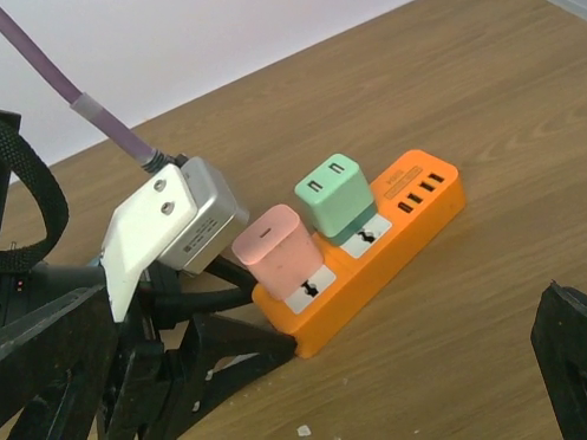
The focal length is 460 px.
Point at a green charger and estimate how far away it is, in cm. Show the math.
Location: (336, 194)
Edges: (315, 168), (361, 227)
Size in pixels = √((361 - 315)² + (227 - 168)²) = 75 px
True size ≈ 5.0 cm
Distance = focal length · true size / size in pixels = 460 · 5.0 / 75 = 30.7 cm
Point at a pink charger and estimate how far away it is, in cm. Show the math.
Location: (278, 250)
Edges: (253, 275), (305, 229)
Size in pixels = √((305 - 253)² + (275 - 229)²) = 69 px
True size ≈ 4.1 cm
Distance = focal length · true size / size in pixels = 460 · 4.1 / 69 = 27.3 cm
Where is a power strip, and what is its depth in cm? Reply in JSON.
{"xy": [419, 194], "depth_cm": 30.9}
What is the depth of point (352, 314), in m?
0.294
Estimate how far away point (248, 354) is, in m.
0.240
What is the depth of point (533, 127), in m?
0.360
